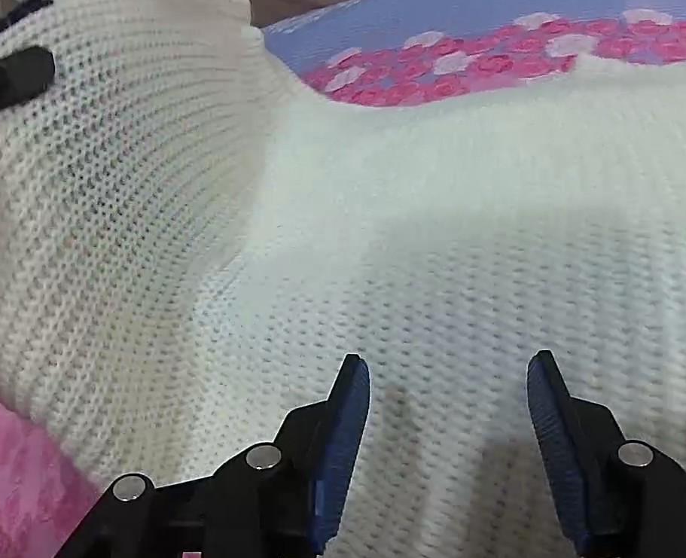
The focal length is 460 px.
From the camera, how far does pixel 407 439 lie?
4.92 inches

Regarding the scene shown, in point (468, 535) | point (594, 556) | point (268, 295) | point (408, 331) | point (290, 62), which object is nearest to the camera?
point (594, 556)

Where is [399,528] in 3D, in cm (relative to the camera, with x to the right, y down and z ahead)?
(1.2, 6.7, 11.2)

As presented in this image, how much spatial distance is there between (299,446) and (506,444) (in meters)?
0.058

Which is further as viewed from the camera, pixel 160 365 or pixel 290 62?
pixel 290 62

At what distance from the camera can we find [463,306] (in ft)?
0.454

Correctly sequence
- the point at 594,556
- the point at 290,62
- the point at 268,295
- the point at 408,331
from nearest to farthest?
1. the point at 594,556
2. the point at 408,331
3. the point at 268,295
4. the point at 290,62

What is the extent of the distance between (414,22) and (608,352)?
1.186 feet

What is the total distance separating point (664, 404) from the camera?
91mm

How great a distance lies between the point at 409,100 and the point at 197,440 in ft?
0.763

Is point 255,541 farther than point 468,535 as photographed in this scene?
No

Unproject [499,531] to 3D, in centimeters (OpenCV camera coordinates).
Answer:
(3.5, 6.3, 9.9)

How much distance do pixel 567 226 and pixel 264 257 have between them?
11.7 centimetres

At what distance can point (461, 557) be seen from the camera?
0.100 metres

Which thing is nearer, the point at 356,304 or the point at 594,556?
the point at 594,556

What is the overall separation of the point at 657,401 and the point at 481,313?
0.190ft

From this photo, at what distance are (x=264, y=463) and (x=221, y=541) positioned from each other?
19 mm

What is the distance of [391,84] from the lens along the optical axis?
0.310 meters

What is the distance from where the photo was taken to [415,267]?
0.156 metres

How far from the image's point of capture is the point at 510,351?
0.123m

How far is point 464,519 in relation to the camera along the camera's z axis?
106 mm

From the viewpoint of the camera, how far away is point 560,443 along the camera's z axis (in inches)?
3.07

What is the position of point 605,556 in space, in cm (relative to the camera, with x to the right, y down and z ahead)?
(3.8, 4.5, 5.5)
